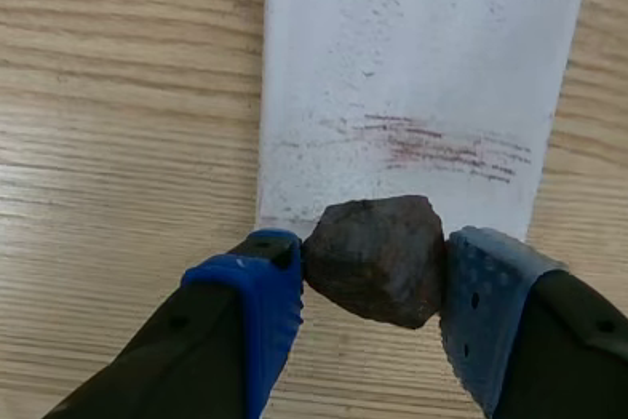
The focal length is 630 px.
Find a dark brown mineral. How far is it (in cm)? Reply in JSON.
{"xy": [374, 250], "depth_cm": 13.3}
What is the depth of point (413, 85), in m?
0.134
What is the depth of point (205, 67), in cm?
14.3
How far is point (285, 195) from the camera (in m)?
0.143
